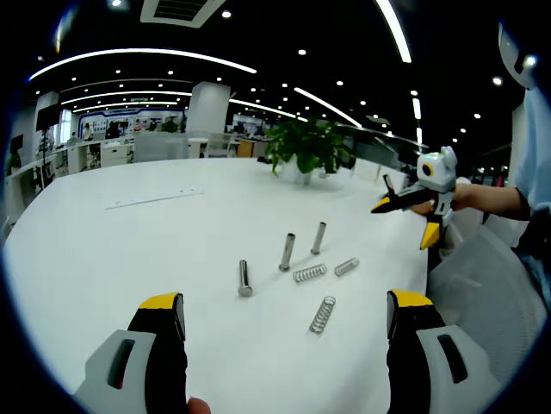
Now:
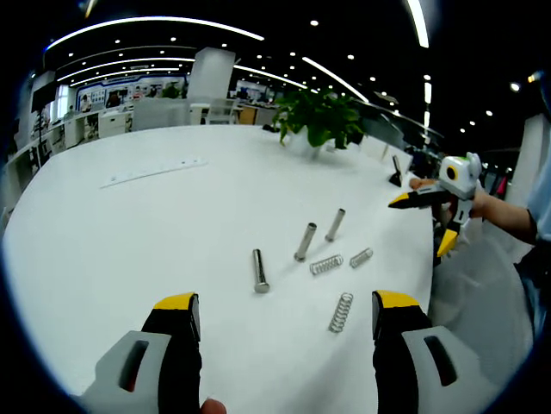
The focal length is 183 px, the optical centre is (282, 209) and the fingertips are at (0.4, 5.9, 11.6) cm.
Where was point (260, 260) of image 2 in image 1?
[246, 269]
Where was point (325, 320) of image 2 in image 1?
[306, 322]
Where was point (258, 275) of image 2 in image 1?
[243, 281]
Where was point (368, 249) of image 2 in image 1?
[353, 259]
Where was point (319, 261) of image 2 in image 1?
[303, 270]
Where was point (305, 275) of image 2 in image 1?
[288, 283]
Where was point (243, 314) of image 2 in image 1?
[226, 314]
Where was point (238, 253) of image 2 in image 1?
[226, 264]
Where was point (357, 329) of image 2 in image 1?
[338, 329]
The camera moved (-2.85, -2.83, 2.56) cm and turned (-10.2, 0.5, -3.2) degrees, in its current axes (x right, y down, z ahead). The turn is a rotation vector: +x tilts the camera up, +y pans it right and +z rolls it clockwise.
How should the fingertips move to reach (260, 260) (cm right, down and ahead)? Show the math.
Match in image 1: (246, 269)
Lens distortion: small
Without the rotation = (246, 269) rotated by (10.2, -0.5, 3.2) degrees = (244, 233)
Parallax in y = 233 - 260 = -27 px
Pixels from centre = 233 - 209 = 24 px
Depth = (focal length · move down - pixels from centre · move ahead) / parallax = (183 · (-2.83) - 24 · 2.56) / (-27) = (-517.89 - 61.44) / (-27) = -579.33 / (-27) = 21.5 cm
Right of the camera ≈ -2.7 cm
Down from the camera ≈ 6.1 cm
Offset = (right, down, depth) - fingertips = (-2.7, 6.1, 21.5) - (0.4, 5.9, 11.6) = (-3.1, 0.2, 9.9) cm
Between the fingers? no
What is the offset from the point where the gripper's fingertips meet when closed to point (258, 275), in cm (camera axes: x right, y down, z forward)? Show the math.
Match in image 1: (243, 281)
Lens distortion: small
Without the rotation = (243, 281) rotated by (10.2, -0.5, 3.2) degrees = (240, 243)
Parallax in y = 243 - 275 = -32 px
Pixels from centre = 243 - 209 = 34 px
Depth = (focal length · move down - pixels from centre · move ahead) / parallax = (183 · (-2.83) - 34 · 2.56) / (-32) = (-517.89 - 87.04) / (-32) = -604.93 / (-32) = 18.9 cm
Right of the camera ≈ -2.6 cm
Down from the camera ≈ 7.2 cm
Offset = (right, down, depth) - fingertips = (-2.6, 7.2, 18.9) - (0.4, 5.9, 11.6) = (-3.0, 1.3, 7.3) cm
Between the fingers? no
